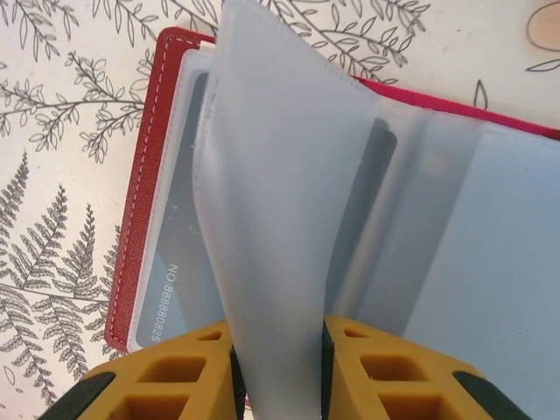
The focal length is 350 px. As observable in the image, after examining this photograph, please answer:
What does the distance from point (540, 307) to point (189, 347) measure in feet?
0.28

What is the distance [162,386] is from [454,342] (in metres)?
0.07

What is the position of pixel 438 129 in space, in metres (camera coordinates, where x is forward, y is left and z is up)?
(0.085, -0.039, 0.020)

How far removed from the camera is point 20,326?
13.4 cm

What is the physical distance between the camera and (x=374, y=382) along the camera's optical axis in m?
0.06

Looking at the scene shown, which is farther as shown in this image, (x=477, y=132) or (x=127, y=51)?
(x=127, y=51)

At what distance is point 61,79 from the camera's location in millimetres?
113

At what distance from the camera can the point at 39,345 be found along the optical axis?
134 millimetres

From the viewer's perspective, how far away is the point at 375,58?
0.09 meters

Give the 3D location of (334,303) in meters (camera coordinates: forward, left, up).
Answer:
(0.100, -0.016, -0.027)

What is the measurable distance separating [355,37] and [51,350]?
0.15 m

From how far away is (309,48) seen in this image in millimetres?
89

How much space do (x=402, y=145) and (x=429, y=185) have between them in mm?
12

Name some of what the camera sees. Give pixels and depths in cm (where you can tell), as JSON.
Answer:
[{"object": "blue-grey credit card", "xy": [170, 263], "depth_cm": 11.2}, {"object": "bluish-grey inner panel", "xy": [280, 176]}]

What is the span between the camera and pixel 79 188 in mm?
118

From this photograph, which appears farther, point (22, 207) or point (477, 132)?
point (22, 207)

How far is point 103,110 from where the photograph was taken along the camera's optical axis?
0.363 feet

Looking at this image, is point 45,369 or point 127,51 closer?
point 127,51
